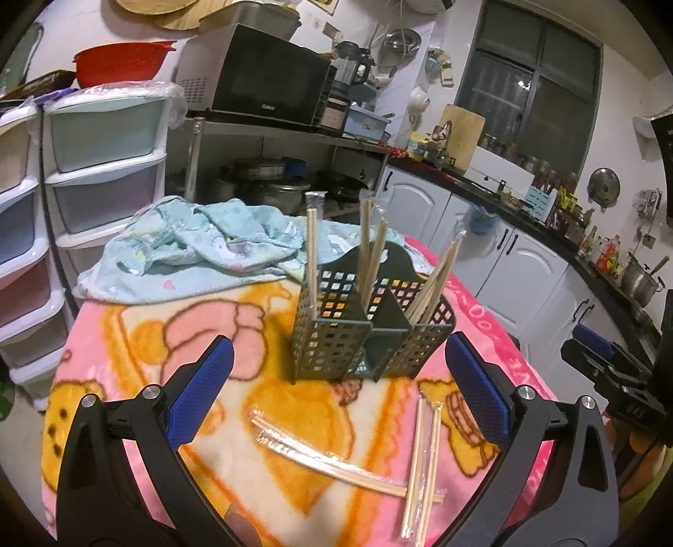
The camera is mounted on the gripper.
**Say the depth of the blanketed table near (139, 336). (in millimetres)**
251

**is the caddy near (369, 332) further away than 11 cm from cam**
Yep

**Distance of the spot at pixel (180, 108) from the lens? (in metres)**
0.477

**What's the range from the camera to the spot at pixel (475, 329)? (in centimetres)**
47.5

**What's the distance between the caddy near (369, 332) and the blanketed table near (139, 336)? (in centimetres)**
28.5

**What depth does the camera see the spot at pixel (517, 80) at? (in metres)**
1.284

